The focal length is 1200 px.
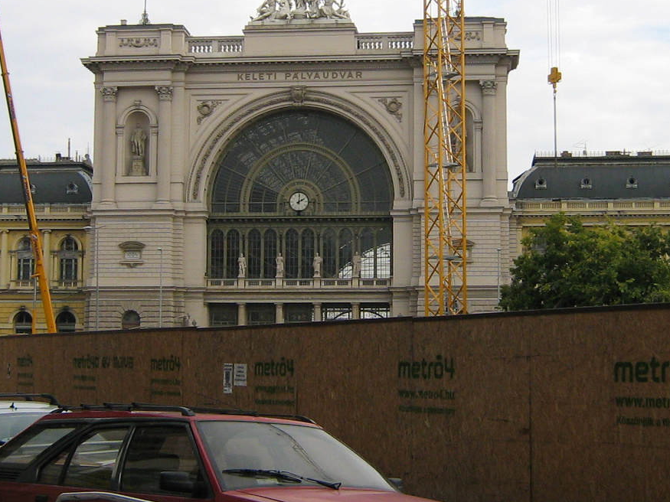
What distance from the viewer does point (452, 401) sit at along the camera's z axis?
16.2 m

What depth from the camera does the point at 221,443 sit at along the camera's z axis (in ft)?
29.3

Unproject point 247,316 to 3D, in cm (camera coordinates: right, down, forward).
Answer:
(-548, 409, 7558)

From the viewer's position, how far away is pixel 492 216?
238ft

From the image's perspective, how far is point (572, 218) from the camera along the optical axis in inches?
2374

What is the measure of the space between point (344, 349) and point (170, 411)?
29.4 feet

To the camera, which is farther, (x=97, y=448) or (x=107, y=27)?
(x=107, y=27)

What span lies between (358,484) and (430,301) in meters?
63.0

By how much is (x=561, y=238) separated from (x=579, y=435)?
41.8m

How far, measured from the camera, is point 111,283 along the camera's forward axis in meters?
74.9

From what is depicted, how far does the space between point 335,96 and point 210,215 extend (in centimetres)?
1086

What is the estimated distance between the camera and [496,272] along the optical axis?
71.7 metres

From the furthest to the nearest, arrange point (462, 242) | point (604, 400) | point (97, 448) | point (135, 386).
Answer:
point (462, 242), point (135, 386), point (604, 400), point (97, 448)

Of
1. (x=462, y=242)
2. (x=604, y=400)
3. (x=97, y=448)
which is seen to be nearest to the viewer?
(x=97, y=448)

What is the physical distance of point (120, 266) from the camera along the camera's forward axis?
74.8m

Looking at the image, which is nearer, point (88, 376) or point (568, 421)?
point (568, 421)

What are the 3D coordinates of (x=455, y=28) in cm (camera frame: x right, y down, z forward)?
(727, -1345, 7251)

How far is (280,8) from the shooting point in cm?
7674

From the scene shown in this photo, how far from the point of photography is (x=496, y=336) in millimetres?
15550

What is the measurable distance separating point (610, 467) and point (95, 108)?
6539cm

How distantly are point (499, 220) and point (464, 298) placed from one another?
6644 mm

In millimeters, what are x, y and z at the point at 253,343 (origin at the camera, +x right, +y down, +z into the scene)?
(-1402, 1588, 20828)

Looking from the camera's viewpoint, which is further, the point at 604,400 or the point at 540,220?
the point at 540,220
